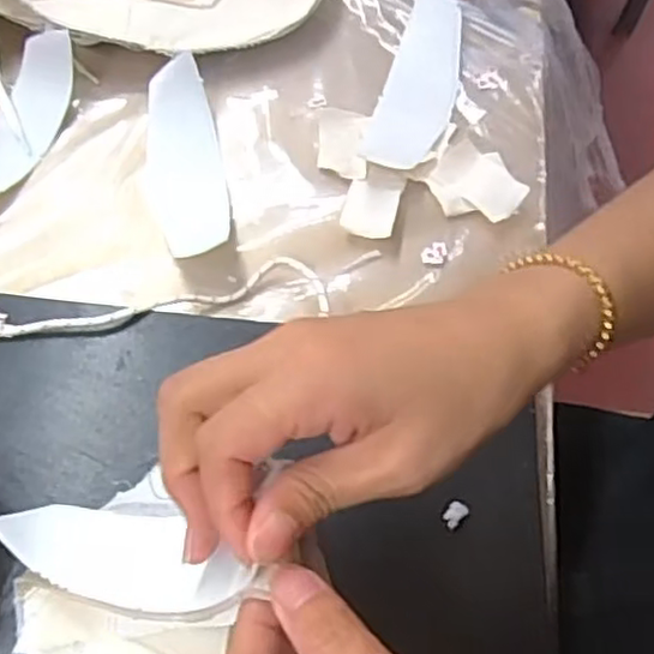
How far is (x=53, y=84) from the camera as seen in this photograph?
491 mm

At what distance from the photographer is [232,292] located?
0.45 meters

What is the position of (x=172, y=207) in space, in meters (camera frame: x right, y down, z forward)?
(-0.094, -0.073, 0.471)

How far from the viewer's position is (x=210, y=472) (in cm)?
24.0

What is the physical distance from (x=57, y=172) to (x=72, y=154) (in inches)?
0.65

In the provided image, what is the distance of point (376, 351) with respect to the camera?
247 millimetres

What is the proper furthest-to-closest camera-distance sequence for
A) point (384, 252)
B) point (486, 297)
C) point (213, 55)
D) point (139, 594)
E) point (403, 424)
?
1. point (213, 55)
2. point (384, 252)
3. point (139, 594)
4. point (486, 297)
5. point (403, 424)

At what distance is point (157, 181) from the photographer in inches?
18.86

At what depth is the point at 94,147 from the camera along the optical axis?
1.635ft

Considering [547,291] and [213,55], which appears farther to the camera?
[213,55]

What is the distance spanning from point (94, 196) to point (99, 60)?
10.3cm

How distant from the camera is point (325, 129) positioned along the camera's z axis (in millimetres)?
501

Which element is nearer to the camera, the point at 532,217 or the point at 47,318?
the point at 47,318

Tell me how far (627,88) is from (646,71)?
0.05m

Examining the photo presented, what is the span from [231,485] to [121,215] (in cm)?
27.7

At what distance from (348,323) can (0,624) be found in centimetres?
22.7

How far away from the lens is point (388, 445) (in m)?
0.25

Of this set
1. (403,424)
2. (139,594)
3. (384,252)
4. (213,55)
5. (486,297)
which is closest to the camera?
(403,424)

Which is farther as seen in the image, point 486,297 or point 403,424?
point 486,297

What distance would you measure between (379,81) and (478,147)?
8.3 cm

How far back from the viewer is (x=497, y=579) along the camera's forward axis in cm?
36.5

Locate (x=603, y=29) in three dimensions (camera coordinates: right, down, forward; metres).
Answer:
(0.543, -0.593, 1.615)

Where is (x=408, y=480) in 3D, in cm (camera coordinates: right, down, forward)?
(2.5, 4.8, 25.1)
